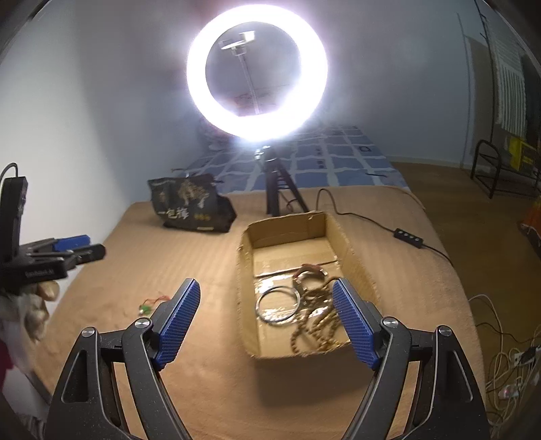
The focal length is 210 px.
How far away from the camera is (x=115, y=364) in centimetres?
23.8

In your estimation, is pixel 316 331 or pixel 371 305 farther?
pixel 316 331

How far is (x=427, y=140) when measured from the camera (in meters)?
1.263

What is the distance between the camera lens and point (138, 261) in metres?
0.459

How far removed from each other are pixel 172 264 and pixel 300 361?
0.342 meters

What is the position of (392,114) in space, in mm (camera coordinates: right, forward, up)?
(986, 1246, 862)

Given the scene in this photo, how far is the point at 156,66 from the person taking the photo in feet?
2.297

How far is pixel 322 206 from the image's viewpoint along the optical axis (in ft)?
1.710

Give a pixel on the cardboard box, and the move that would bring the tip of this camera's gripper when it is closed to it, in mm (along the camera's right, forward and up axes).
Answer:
(249, 271), offset (-31, 222, -43)

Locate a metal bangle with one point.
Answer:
[279, 306]

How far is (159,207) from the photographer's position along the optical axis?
1.752 ft

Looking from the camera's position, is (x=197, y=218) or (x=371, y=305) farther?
(x=197, y=218)

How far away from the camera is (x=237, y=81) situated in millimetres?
1211

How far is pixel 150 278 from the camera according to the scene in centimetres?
40.8

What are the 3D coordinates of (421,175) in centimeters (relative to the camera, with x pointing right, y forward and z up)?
(120.1, 125.4, 38.6)

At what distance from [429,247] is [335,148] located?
73.1 cm

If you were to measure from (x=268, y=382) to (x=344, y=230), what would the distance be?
0.338 m

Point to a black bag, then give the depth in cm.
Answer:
[193, 206], 49.6 cm

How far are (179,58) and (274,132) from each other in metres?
1.090

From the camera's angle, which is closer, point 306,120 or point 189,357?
point 189,357
